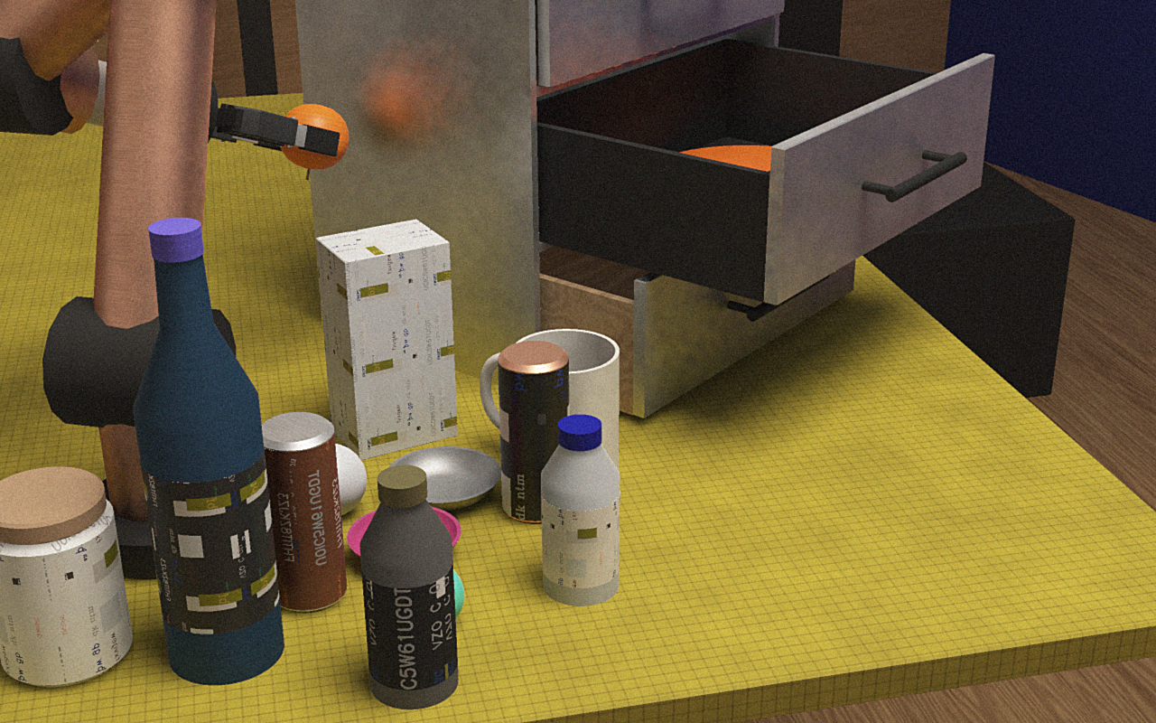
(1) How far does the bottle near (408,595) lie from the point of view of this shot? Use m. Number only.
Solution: 0.9
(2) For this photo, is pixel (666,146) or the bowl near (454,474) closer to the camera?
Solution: bowl near (454,474)
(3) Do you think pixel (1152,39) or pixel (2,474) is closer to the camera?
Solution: pixel (2,474)
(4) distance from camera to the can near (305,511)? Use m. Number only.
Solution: 1.0
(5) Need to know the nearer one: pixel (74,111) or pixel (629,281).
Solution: pixel (74,111)
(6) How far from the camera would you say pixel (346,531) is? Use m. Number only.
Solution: 1.2
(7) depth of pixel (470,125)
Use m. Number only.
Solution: 1.3
